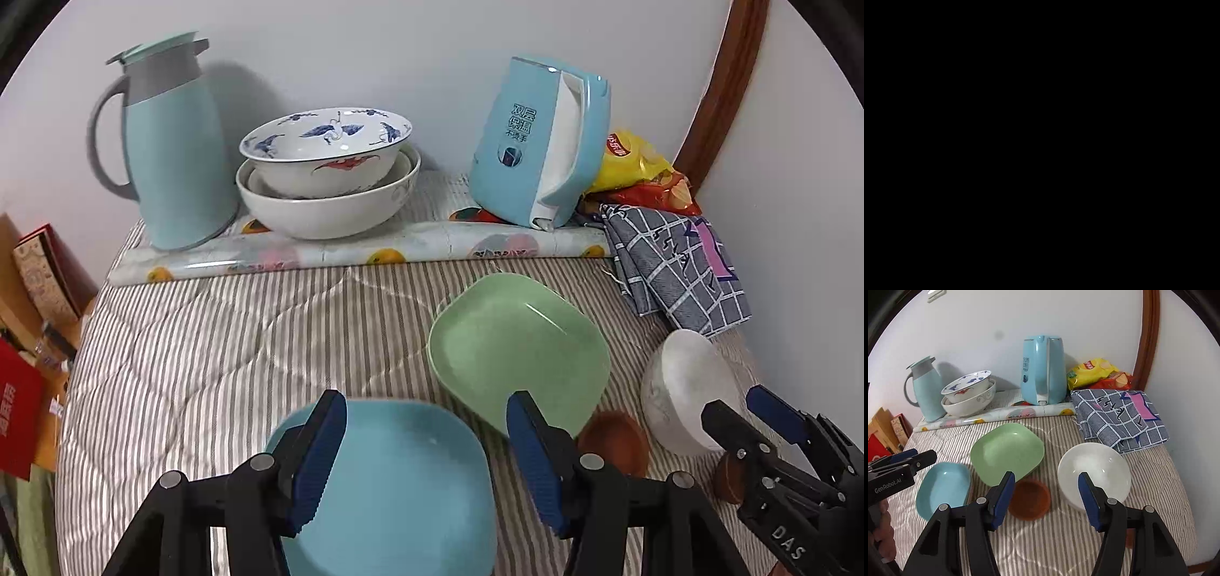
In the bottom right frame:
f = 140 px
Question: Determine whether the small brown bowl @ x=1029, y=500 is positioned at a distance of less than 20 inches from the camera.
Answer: Yes

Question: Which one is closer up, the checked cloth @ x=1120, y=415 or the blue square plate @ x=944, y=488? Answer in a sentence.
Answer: Comparing how far the checked cloth @ x=1120, y=415 and the blue square plate @ x=944, y=488 are from the camera, the nearer is the blue square plate.

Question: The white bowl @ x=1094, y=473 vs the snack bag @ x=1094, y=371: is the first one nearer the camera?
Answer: Yes

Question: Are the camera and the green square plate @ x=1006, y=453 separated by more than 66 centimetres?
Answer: No

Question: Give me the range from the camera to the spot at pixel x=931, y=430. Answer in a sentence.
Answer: The spot at pixel x=931, y=430 lies at roughly 350 millimetres from the camera.

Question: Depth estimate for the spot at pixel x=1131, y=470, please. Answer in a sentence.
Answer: From the viewpoint of this photo, the spot at pixel x=1131, y=470 is 255 millimetres away.

